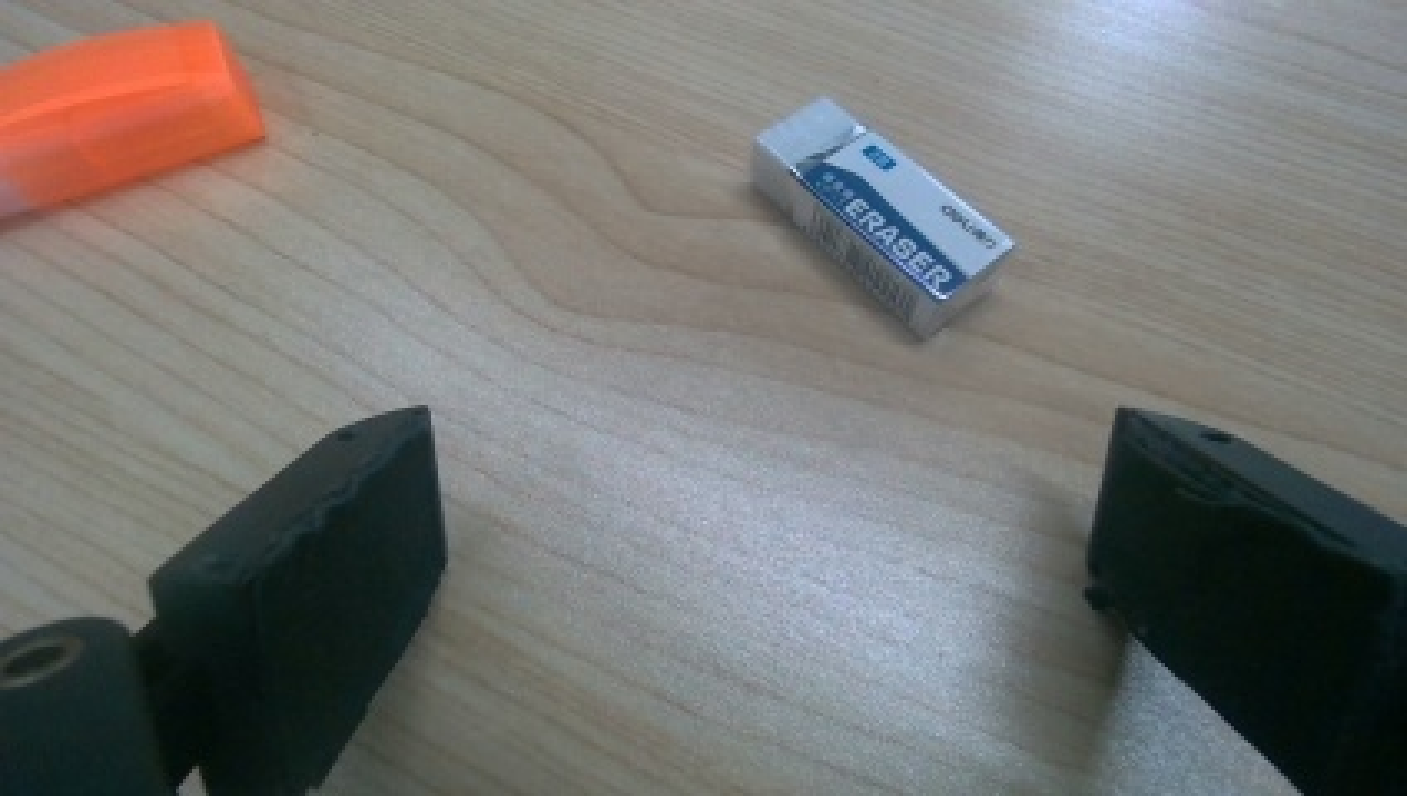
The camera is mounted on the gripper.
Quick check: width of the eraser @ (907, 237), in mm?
20 mm

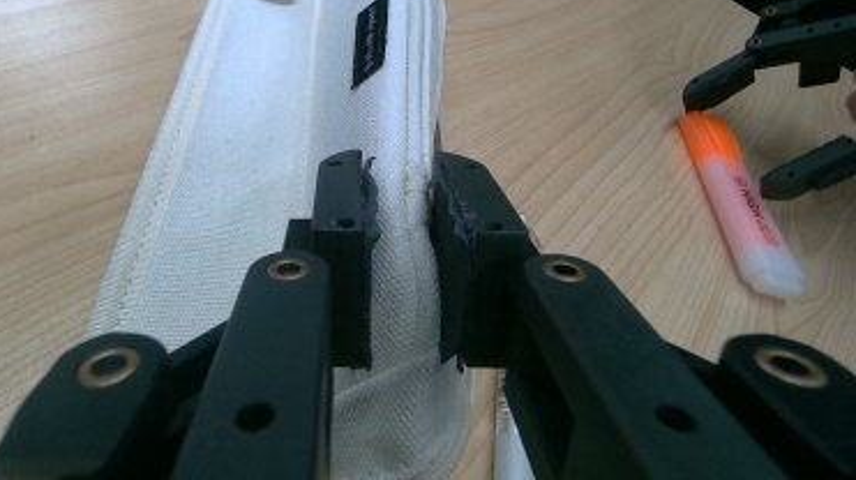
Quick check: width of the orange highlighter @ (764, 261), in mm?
23 mm

